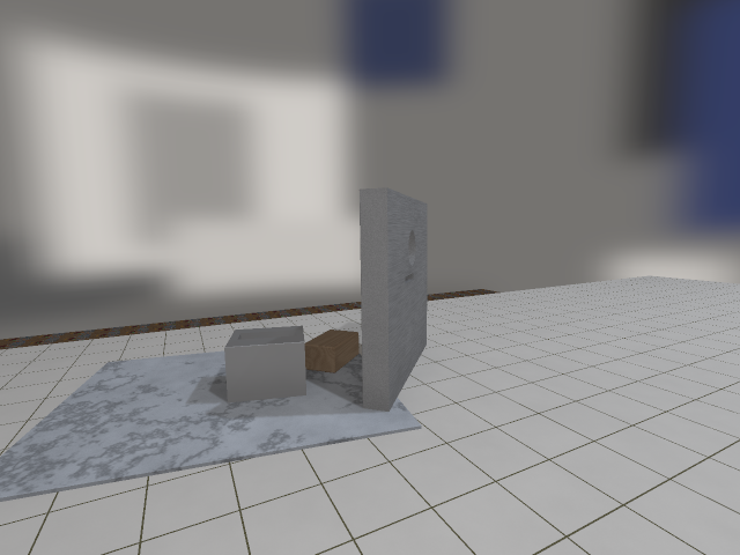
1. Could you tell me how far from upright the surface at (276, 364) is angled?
around 0 degrees
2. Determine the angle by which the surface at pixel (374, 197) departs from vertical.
around 0 degrees
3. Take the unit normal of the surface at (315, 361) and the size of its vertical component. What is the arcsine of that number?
around 0 degrees
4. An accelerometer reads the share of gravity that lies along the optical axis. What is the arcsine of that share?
around 7 degrees
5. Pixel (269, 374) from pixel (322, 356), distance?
around 8 centimetres
